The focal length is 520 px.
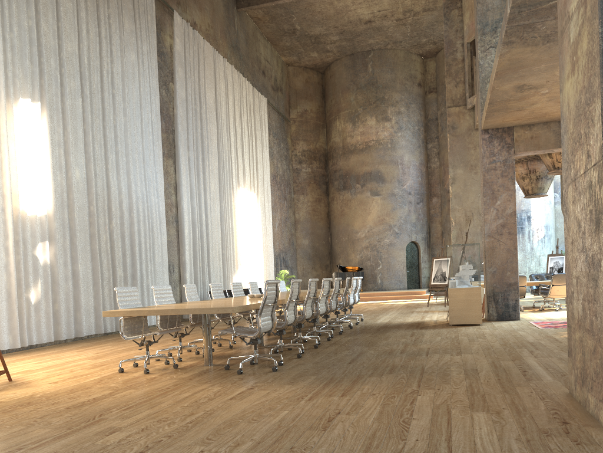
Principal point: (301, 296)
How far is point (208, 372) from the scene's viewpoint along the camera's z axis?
19.5ft

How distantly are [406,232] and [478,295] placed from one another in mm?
15179

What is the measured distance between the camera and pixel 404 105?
24349 mm

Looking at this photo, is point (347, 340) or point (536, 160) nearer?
point (347, 340)

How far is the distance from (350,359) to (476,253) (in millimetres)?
47180

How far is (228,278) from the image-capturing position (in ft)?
56.5

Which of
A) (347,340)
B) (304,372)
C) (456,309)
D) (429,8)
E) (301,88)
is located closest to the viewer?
(304,372)

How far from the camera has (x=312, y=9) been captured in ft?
66.4

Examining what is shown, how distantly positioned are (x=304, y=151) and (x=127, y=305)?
824 inches

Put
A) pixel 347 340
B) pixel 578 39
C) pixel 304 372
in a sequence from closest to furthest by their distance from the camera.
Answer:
pixel 578 39
pixel 304 372
pixel 347 340

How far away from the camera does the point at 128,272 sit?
11.9 metres

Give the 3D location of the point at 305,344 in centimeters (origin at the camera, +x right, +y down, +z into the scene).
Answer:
(6, 75, 807)

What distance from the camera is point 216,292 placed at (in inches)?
351

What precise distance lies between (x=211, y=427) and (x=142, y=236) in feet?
32.0

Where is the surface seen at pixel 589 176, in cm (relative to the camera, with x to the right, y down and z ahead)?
(186, -78, 335)

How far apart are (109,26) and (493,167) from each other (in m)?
8.93

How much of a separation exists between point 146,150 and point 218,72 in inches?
226

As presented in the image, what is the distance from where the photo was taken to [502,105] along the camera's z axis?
892cm

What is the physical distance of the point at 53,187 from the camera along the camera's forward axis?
31.8 ft

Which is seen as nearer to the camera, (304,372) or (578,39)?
(578,39)

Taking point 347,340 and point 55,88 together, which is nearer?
point 347,340

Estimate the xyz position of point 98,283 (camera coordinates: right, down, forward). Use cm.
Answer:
(-423, -27, 1078)

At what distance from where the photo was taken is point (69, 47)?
10.3 metres
